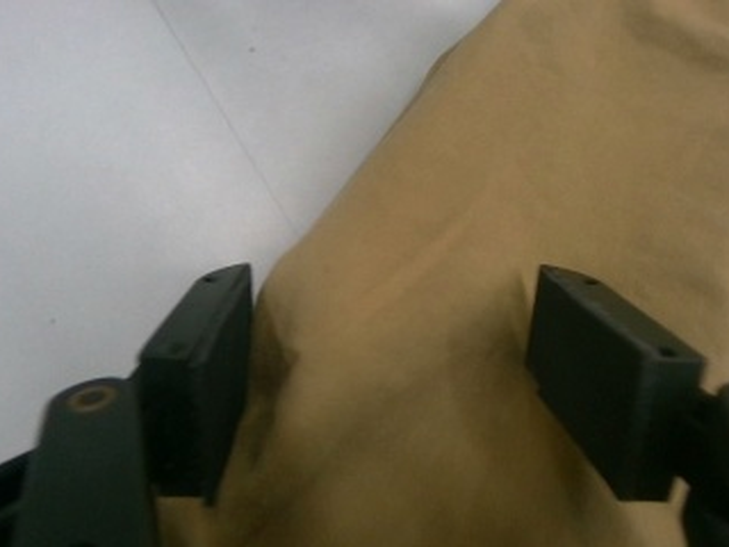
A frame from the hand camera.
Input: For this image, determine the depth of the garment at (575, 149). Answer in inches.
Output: The camera is 4.5 inches from the garment at (575, 149).
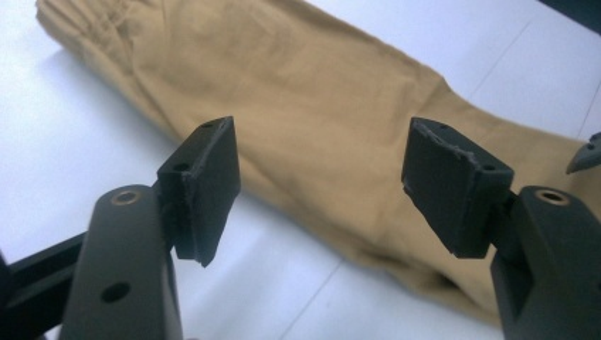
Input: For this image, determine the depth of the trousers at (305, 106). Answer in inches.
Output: The camera is 8.3 inches from the trousers at (305, 106).
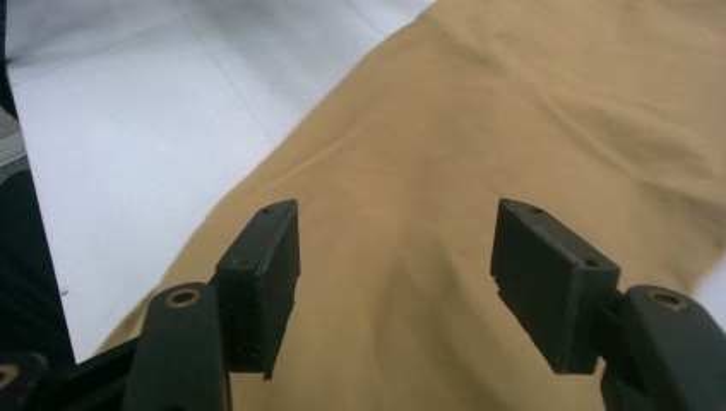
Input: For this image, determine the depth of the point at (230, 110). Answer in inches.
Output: The camera is 7.9 inches from the point at (230, 110).
